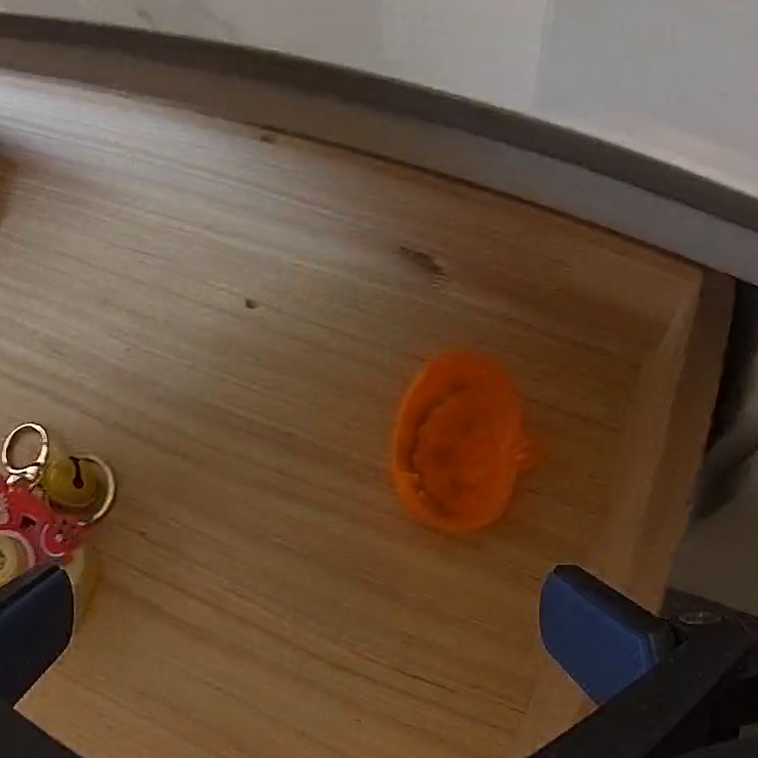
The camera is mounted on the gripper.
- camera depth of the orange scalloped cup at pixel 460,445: 27.5 cm
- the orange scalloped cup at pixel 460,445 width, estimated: 5.0 cm
